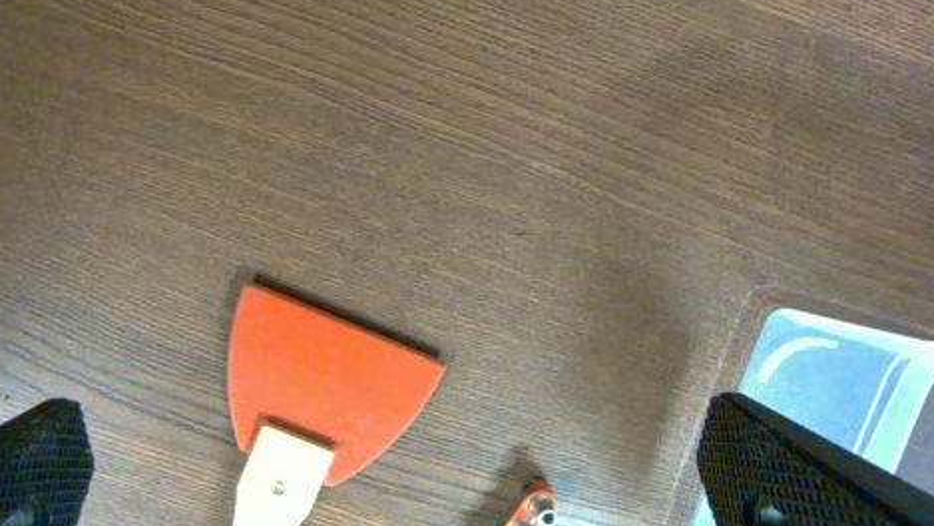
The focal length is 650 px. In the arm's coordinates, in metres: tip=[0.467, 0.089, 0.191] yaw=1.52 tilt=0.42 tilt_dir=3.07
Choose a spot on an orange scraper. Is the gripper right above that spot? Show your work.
Orange scraper: pixel (333, 387)
Where the gripper would land: (395, 261)
Offset right in the image ≈ -0.028 m
Offset up in the image ≈ -0.057 m
Image right, in the arm's axes = (cos(yaw), sin(yaw)) = (cos(1.52), sin(1.52)) = (0.051, 0.999)
Image up, in the arm's axes = (-sin(yaw), cos(yaw)) = (-0.999, 0.051)
Move = offset right × image right + offset up × image up = -0.028 × (0.051, 0.999) + (-0.057) × (-0.999, 0.051) = (0.056, -0.031) m
Goal = tip + move = (0.467, 0.089) + (0.056, -0.031) = (0.523, 0.058) m
Distance to move = √(0.056² + (-0.031)²) = 0.064 m
Lined up (within 0.02 m)? 0.064 ≥ 0.02, so no
